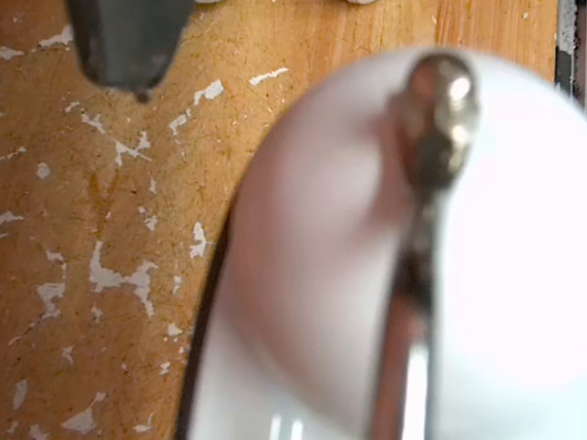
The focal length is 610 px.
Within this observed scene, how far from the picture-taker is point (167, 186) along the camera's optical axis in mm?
270

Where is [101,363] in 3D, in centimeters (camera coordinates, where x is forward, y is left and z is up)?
(24.8, 7.0, -5.1)

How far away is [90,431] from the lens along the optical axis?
0.242m

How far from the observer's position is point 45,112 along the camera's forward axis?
27.2 cm

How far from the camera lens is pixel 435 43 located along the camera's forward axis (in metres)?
0.308

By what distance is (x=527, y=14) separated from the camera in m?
0.321

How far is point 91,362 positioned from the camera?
24.8cm

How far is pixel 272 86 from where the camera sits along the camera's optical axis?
289 millimetres

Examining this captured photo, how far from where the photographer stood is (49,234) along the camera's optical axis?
0.259 m

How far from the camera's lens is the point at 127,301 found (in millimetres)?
256

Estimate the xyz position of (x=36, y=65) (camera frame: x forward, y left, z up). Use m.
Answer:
(0.277, 0.104, 0.061)
